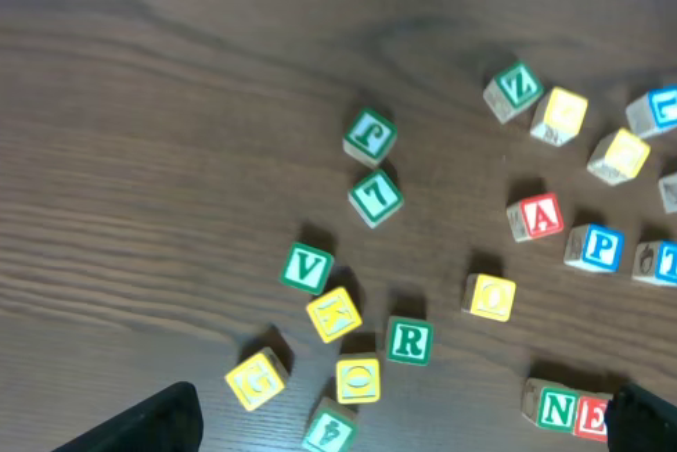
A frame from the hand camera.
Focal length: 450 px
For the fingertips to be even with the yellow-edged block at <256, 379>, the arm must advance 17 centimetres.
Along the tool axis, the yellow block at <334, 314> sits beyond the tool tip by 19 centimetres.
The left/right displacement of the yellow-edged block at <256, 379> relative to the tool tip is 10 centimetres to the left.
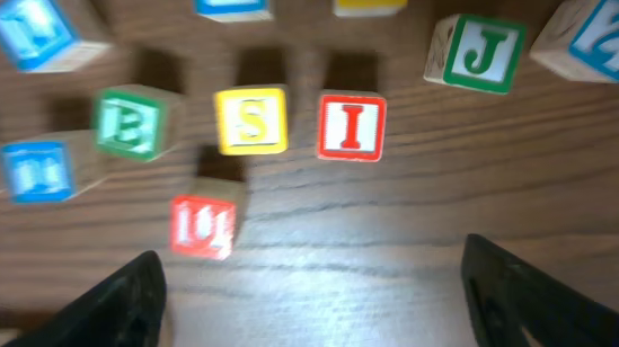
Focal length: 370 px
For the fingertips to be even with the red-framed cube at <352, 121>, the arm must advance 8 centimetres.
Along the tool axis, the blue block at <36, 160> sits beyond the tool tip by 9 centimetres.
The left/right displacement of the yellow block at <251, 109> relative to the tool tip is 2 centimetres to the left.
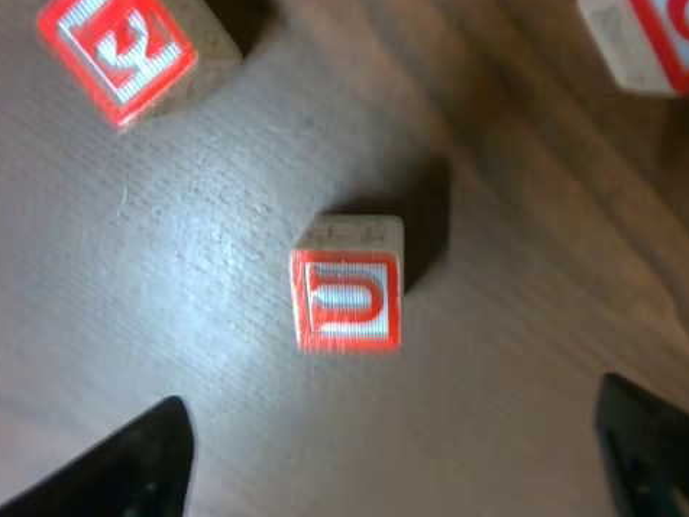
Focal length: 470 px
For the fingertips to be even with the block at <346, 257>, the arm must advance 4 centimetres.
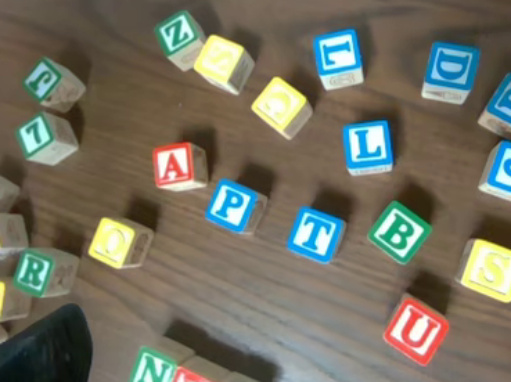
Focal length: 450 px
For the fingertips to be even with the blue block at <316, 233>, the arm must advance 18 centimetres.
